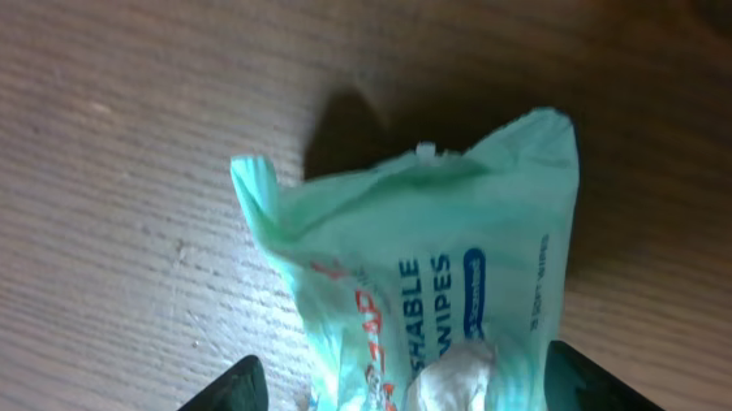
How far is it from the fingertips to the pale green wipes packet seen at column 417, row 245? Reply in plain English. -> Right now, the pale green wipes packet seen at column 417, row 245 is 33 millimeters from the gripper tips.
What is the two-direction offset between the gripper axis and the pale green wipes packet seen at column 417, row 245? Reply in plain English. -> The in-plane displacement from the gripper axis to the pale green wipes packet seen at column 417, row 245 amounts to 5 millimeters to the right and 32 millimeters up.
